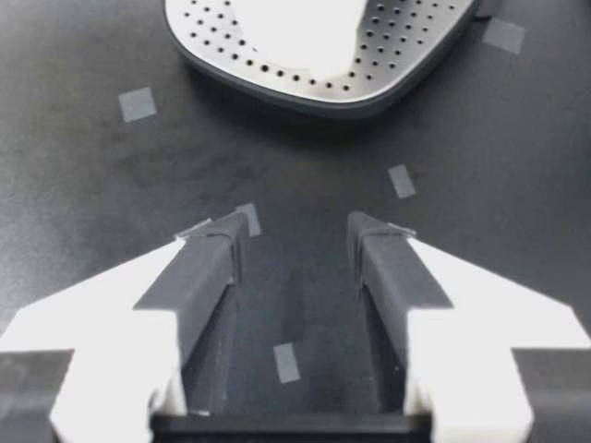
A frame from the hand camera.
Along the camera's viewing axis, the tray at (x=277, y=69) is 13 inches out.
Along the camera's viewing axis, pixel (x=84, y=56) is 14 inches out.
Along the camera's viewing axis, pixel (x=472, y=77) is 14 inches out.
